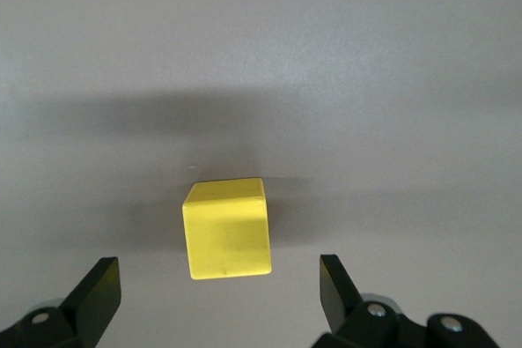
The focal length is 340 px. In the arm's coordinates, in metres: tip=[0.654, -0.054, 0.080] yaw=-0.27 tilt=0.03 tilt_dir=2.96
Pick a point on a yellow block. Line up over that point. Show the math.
Yellow block: at (225, 211)
Spot straight below the gripper: (226, 227)
Gap right in the image ≈ 0.000 m
Gap up in the image ≈ 0.010 m
Image right, in the arm's axes = (cos(yaw), sin(yaw)) = (cos(-0.27), sin(-0.27)) = (0.964, -0.267)
Image up, in the arm's axes = (-sin(yaw), cos(yaw)) = (0.267, 0.964)
Move = gap right · image right + gap up · image up = 0.000 · (0.964, -0.267) + 0.010 · (0.267, 0.964) = (0.003, 0.010) m
Target = tip + move = (0.654, -0.054) + (0.003, 0.010) = (0.657, -0.044) m
Length of the move = √(0.003² + 0.010²) = 0.010 m
Lined up before the move (within 0.02 m)? 0.010 < 0.02, so yes
